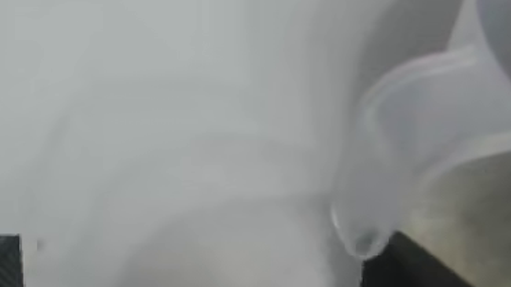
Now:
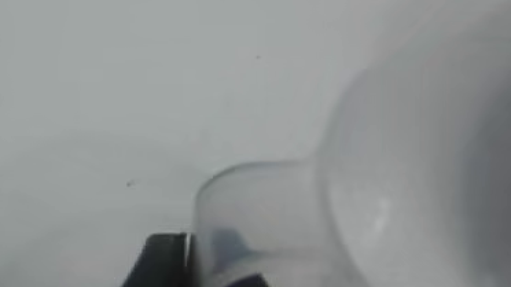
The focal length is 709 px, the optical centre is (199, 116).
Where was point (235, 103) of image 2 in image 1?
[94, 82]
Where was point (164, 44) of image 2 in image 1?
[1, 22]
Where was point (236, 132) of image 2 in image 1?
[99, 115]
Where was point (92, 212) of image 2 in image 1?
out of view
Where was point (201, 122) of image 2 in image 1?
[55, 108]
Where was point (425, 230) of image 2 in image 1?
[321, 199]
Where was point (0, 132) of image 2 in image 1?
out of view
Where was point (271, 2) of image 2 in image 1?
out of view
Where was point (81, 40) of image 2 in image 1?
out of view
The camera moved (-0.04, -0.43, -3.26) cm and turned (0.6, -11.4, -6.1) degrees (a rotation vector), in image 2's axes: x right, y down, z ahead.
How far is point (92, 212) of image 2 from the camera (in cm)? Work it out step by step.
Same point in image 1: out of view, so can't triangulate
Depth by eye ≈ 21.9 cm
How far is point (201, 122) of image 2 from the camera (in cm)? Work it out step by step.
Same point in image 1: (55, 108)
Lens distortion: small
Without the rotation = (55, 108) rotated by (-0.6, 11.4, 6.1) degrees = (199, 108)
Parallax in y = 108 - 122 = -14 px
Pixels from centre = 108 - 116 = -8 px
Depth = (focal length * move down - pixels from centre * move ahead) / parallax = (709 * (-0.43) - (-8) * (-3.26)) / (-14) = (-304.87 - 26.08) / (-14) = -330.95 / (-14) = 23.6 cm
